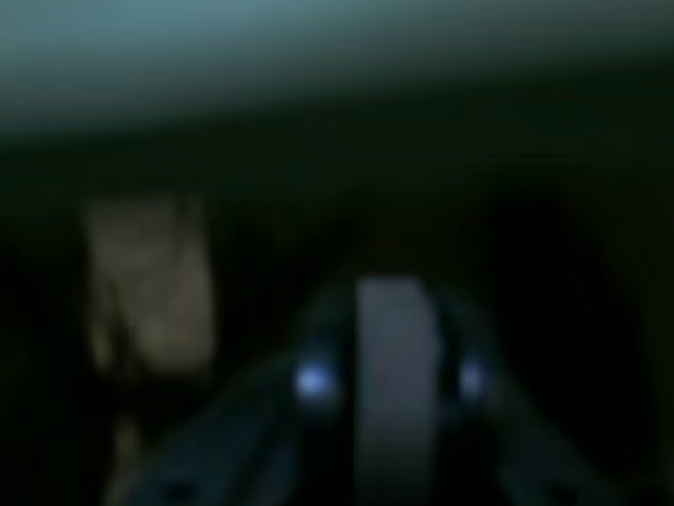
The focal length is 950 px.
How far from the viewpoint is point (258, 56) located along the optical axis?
0.625 ft

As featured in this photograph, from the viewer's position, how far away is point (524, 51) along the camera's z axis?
187mm

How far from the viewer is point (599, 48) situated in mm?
186

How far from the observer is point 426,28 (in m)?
0.190

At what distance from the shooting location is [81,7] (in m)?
0.193

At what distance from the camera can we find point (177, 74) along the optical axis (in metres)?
0.190

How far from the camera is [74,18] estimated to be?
193 mm

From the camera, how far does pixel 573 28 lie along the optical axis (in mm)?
187

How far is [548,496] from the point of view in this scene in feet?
0.287
